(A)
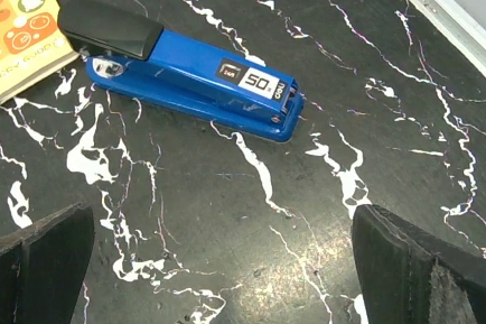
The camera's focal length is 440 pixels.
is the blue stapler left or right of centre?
left

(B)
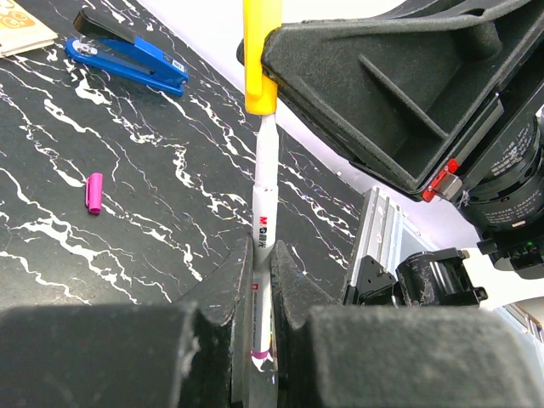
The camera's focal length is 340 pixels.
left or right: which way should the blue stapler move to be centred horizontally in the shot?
right

